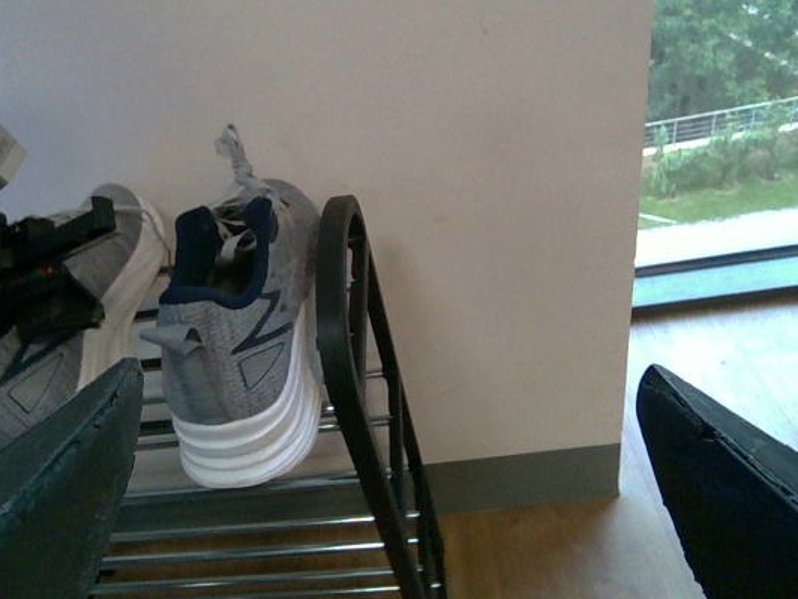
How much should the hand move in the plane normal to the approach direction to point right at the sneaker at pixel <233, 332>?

left: 0.063 m, then down: 0.118 m

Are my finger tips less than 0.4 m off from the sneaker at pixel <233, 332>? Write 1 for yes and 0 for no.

1

